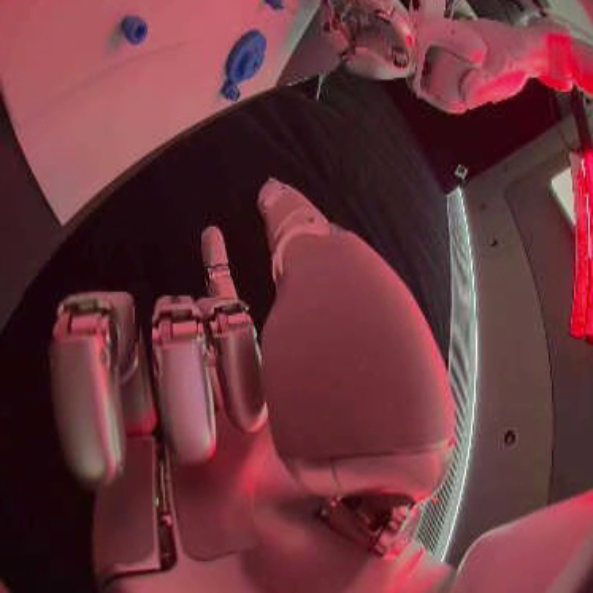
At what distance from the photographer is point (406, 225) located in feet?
4.393

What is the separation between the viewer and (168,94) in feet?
0.473

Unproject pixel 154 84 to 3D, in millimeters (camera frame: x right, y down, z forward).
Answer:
(-119, -145, 120)

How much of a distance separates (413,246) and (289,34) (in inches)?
54.40

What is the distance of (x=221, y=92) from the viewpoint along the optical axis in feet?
0.720

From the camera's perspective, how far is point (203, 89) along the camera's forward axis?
0.605 feet

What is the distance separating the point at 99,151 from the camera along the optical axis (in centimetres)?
11.3

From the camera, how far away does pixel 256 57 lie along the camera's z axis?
19.0 centimetres

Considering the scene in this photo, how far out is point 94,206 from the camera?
152 mm

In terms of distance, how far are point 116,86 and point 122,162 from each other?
0.082 meters

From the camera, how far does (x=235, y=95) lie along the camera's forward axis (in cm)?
22.1

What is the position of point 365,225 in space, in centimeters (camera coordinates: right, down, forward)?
(34.7, -27.5, 101.6)

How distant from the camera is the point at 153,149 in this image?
18.6cm

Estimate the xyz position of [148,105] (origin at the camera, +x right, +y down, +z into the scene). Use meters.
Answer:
(-0.132, -0.138, 0.131)
